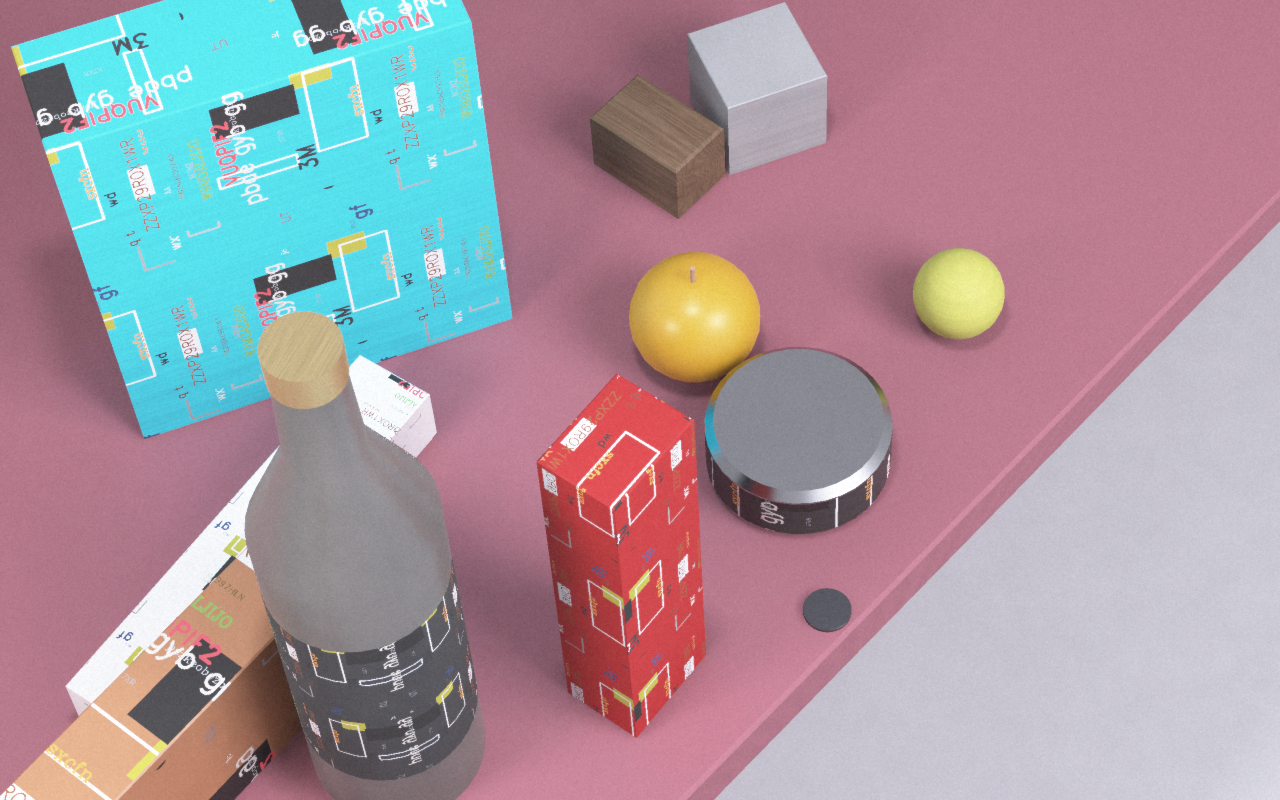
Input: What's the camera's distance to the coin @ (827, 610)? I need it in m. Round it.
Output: 1.3m
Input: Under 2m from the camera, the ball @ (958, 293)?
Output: Yes
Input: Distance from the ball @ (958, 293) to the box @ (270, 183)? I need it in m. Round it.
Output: 0.3m
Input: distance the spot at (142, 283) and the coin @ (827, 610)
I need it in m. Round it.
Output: 0.3m
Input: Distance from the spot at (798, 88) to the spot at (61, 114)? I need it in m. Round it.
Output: 0.4m
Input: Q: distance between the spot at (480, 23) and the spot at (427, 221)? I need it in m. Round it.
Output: 0.2m
